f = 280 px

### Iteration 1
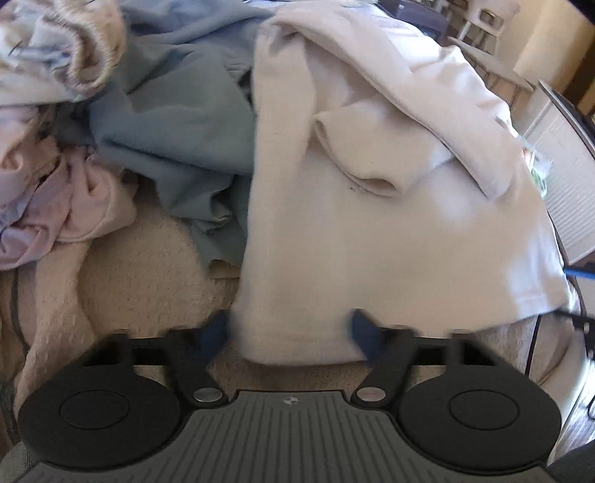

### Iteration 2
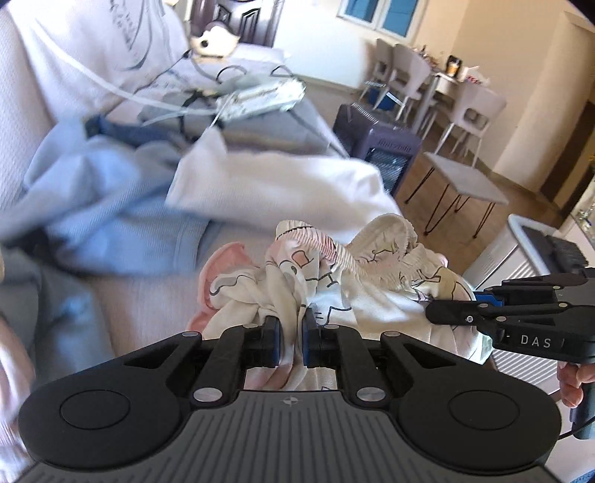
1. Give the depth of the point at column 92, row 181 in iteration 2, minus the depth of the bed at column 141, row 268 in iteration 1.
93 mm
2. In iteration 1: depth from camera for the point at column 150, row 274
156 mm
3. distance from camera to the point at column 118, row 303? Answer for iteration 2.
260 mm
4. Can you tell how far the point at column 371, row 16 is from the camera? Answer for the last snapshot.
2356 mm
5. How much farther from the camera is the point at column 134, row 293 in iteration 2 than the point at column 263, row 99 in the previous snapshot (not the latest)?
91 mm
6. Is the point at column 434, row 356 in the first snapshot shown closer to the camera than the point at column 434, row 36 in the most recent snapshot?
yep
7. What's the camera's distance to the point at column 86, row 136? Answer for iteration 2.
328 mm
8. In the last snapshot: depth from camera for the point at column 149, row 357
75 mm
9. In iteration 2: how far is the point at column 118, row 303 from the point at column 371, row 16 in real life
3721 mm
